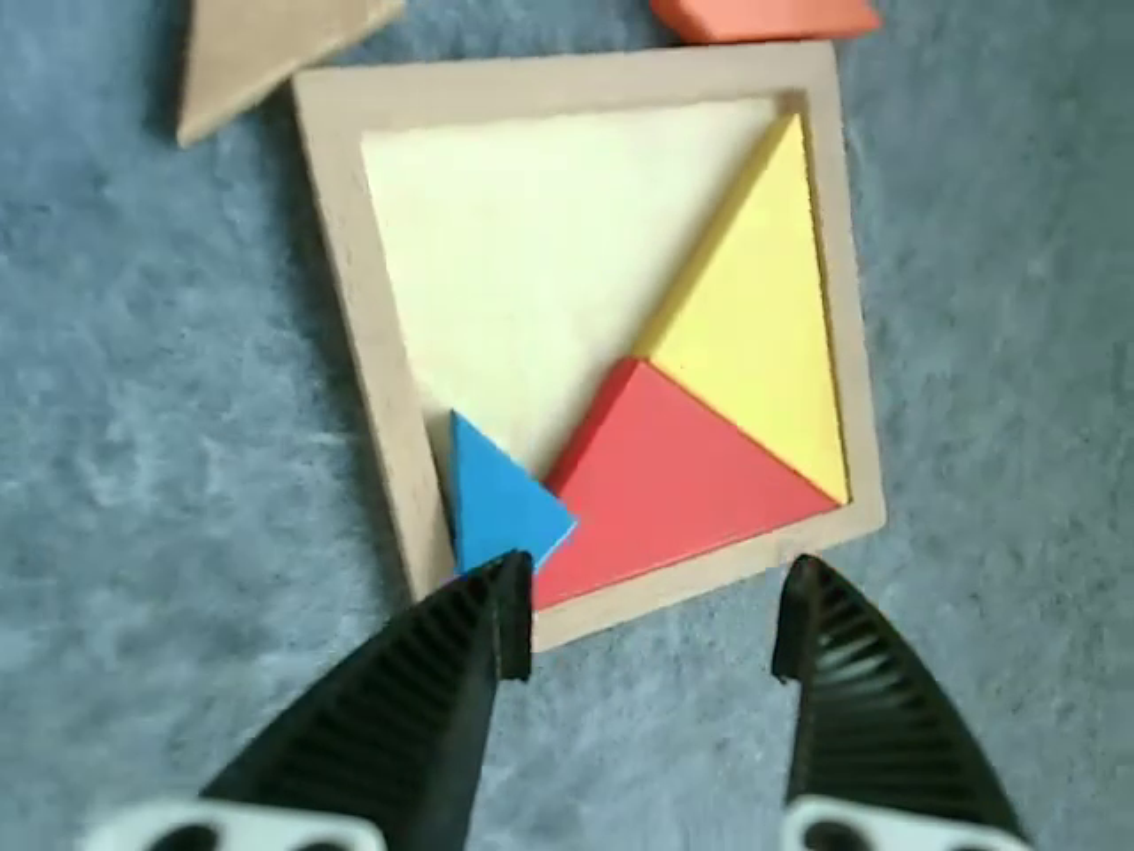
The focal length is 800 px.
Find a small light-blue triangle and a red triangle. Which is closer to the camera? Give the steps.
Small light-blue triangle: pixel (497, 506), depth ≈ 15.8 cm
Red triangle: pixel (683, 470), depth ≈ 18.1 cm
Comparison: 15.8 < 18.1
Answer: small light-blue triangle
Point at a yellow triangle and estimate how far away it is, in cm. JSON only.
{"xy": [762, 320], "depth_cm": 18.6}
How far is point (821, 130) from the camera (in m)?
0.19
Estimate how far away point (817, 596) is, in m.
0.11
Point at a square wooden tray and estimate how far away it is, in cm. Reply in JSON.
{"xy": [567, 89], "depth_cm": 16.2}
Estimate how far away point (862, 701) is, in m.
0.09
